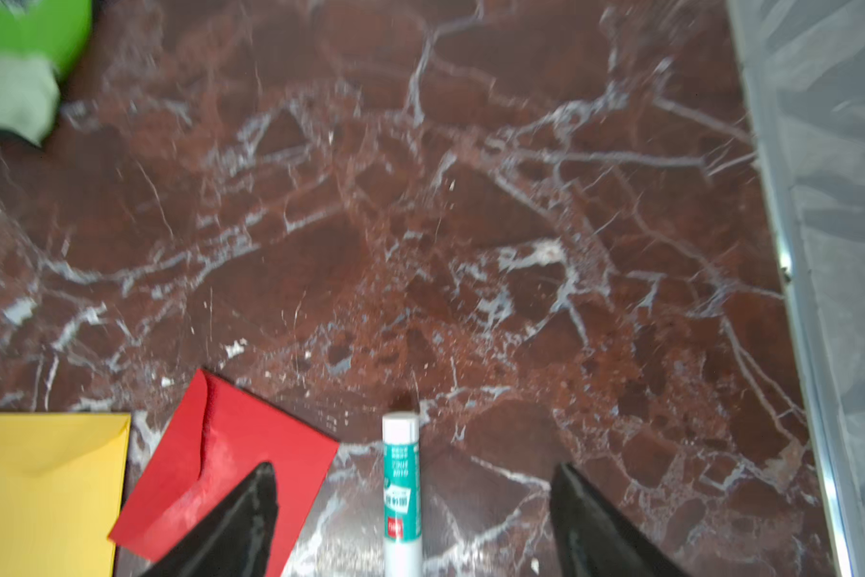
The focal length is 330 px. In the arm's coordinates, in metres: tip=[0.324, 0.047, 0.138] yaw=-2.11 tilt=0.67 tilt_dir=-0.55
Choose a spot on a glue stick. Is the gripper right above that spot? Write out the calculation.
Glue stick: pixel (401, 494)
Going straight down, the gripper lands at: (410, 412)
Error right in the picture ~ -0.005 m
Error up in the picture ~ -0.043 m
Picture right, in the arm's axes = (cos(yaw), sin(yaw)) = (cos(-2.11), sin(-2.11)) = (-0.513, -0.858)
Picture up, in the arm's axes = (-sin(yaw), cos(yaw)) = (0.858, -0.513)
Move = error right * picture right + error up * picture up = -0.005 * (-0.513, -0.858) + (-0.043) * (0.858, -0.513) = (-0.034, 0.026) m
New position = tip + move = (0.324, 0.047) + (-0.034, 0.026) = (0.290, 0.073) m
Distance to move = sqrt((-0.034)**2 + 0.026**2) = 0.043 m
Lined up (within 0.02 m)? 0.043 >= 0.02, so no
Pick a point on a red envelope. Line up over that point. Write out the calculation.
Red envelope: pixel (239, 429)
Going straight down, the gripper lands at: (410, 412)
Error right in the picture ~ -0.115 m
Error up in the picture ~ -0.012 m
Picture right, in the arm's axes = (cos(yaw), sin(yaw)) = (cos(-2.11), sin(-2.11)) = (-0.513, -0.858)
Picture up, in the arm's axes = (-sin(yaw), cos(yaw)) = (0.858, -0.513)
Move = error right * picture right + error up * picture up = -0.115 * (-0.513, -0.858) + (-0.012) * (0.858, -0.513) = (0.049, 0.105) m
New position = tip + move = (0.324, 0.047) + (0.049, 0.105) = (0.373, 0.152) m
Distance to move = sqrt(0.049**2 + 0.105**2) = 0.116 m
Lined up before moving (within 0.02 m)? 0.116 >= 0.02, so no
